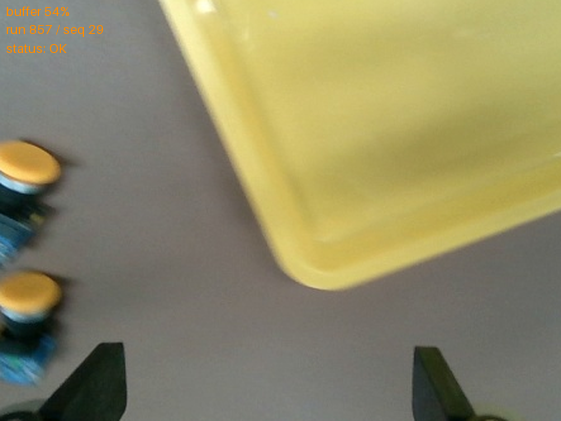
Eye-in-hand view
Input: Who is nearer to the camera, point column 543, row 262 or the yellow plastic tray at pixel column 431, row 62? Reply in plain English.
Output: The yellow plastic tray at pixel column 431, row 62 is nearer.
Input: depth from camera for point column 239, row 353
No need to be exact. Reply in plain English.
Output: 395 millimetres from the camera.
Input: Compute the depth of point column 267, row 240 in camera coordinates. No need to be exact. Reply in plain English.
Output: 358 millimetres from the camera.
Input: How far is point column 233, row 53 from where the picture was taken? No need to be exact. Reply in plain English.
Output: I'd estimate 308 millimetres.
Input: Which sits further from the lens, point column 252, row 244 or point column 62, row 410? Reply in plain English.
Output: Farther: point column 252, row 244
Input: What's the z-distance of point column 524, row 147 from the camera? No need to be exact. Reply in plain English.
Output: About 335 millimetres from the camera.
